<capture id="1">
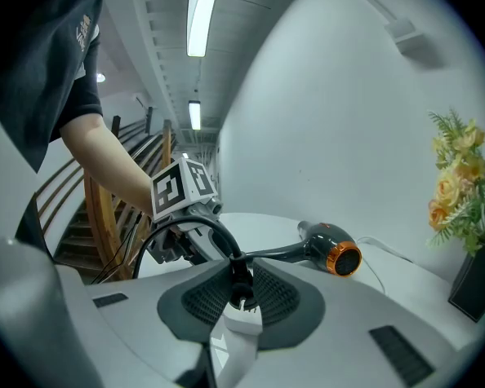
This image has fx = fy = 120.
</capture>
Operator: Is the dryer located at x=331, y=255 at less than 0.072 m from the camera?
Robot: No
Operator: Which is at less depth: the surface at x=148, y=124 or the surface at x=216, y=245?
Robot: surface at x=216, y=245
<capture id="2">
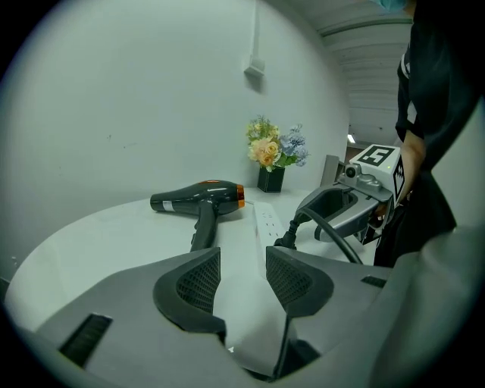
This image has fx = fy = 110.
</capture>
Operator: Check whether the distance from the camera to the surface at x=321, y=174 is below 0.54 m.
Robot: No
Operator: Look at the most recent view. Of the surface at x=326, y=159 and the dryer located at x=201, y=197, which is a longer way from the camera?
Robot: surface at x=326, y=159
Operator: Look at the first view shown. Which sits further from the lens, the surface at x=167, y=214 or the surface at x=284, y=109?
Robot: surface at x=284, y=109
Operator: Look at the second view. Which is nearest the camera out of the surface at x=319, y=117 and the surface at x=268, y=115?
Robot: surface at x=268, y=115
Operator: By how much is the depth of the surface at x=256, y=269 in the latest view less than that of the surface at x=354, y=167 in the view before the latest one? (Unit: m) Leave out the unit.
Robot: 0.155
